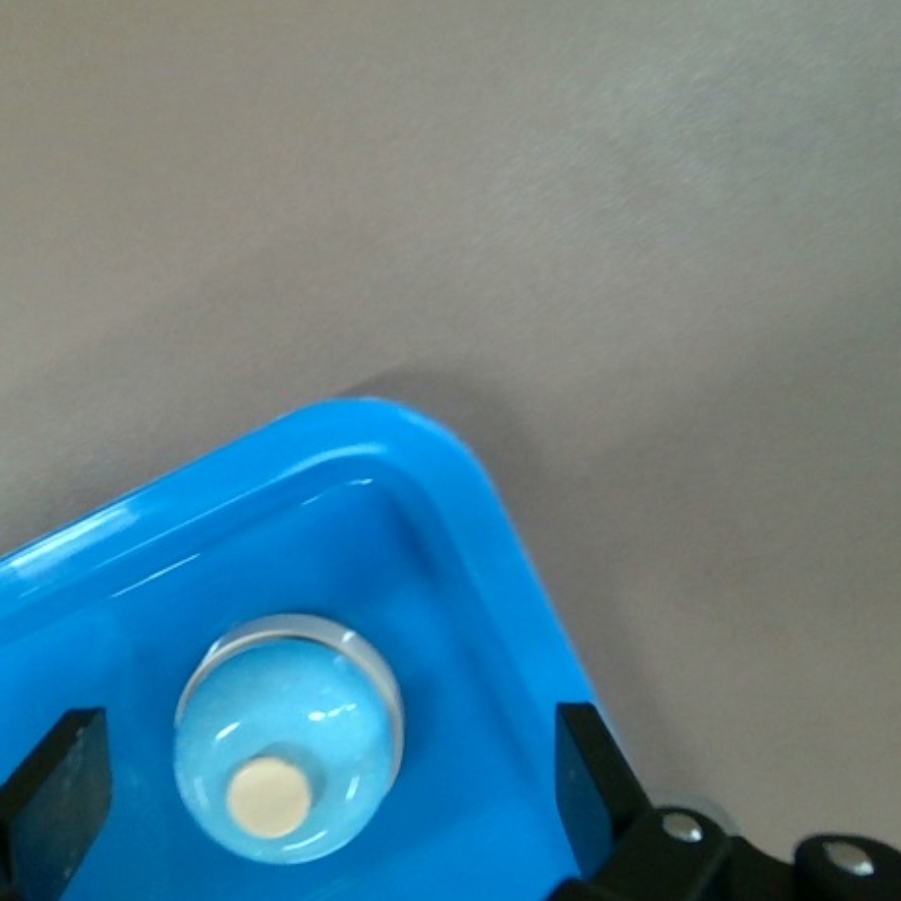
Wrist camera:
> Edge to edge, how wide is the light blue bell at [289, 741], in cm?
6.1 centimeters
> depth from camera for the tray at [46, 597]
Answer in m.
0.195 meters
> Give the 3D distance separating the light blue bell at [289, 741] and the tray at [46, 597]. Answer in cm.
7.2 centimeters
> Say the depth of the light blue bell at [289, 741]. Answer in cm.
19.0 centimeters
